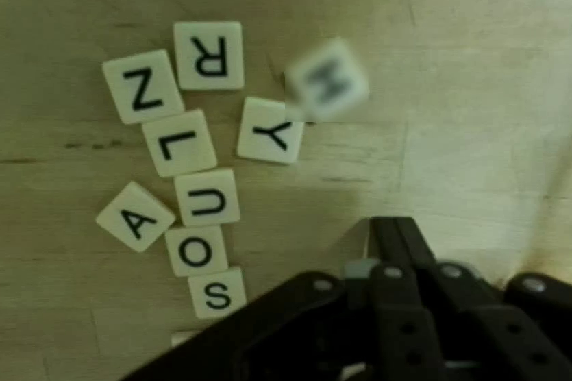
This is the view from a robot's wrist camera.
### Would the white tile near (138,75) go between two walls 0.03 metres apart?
yes

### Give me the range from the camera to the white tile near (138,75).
14.3 centimetres

